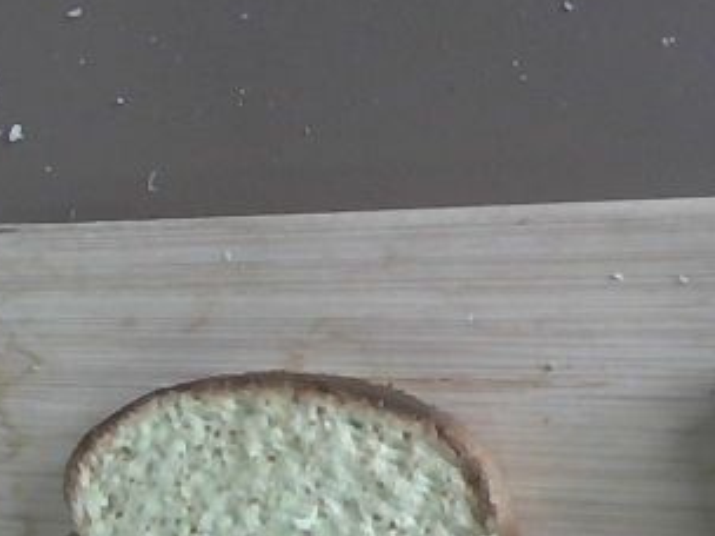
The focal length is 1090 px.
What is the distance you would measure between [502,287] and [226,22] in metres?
0.102

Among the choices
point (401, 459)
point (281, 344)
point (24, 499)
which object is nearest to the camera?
point (401, 459)

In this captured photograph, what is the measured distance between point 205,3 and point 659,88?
11.7 cm

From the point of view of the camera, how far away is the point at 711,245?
8.79 inches

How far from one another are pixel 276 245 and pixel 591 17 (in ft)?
0.295

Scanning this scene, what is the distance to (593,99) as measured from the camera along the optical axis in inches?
9.78

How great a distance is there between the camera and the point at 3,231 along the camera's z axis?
0.279 metres

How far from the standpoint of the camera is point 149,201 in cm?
28.5

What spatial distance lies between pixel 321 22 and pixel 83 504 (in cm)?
12.9

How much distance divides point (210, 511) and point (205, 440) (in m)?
0.015

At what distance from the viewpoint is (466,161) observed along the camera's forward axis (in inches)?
10.15

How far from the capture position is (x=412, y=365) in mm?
244

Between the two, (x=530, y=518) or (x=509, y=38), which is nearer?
(x=530, y=518)

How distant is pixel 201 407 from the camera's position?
0.790 feet

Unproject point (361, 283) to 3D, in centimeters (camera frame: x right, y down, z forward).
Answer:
(0.1, 0.4, 24.8)

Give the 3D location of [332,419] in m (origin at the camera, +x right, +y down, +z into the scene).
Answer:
(-0.005, 0.032, 0.231)

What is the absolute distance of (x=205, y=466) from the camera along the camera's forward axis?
0.788 feet

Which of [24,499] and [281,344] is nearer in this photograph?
[281,344]

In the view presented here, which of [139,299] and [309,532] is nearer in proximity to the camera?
[309,532]

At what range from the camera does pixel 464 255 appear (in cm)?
24.1

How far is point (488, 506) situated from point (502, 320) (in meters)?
0.041

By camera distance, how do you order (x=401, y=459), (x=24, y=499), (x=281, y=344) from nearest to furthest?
(x=401, y=459), (x=281, y=344), (x=24, y=499)

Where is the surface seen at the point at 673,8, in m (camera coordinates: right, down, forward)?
(0.071, -0.058, 0.243)
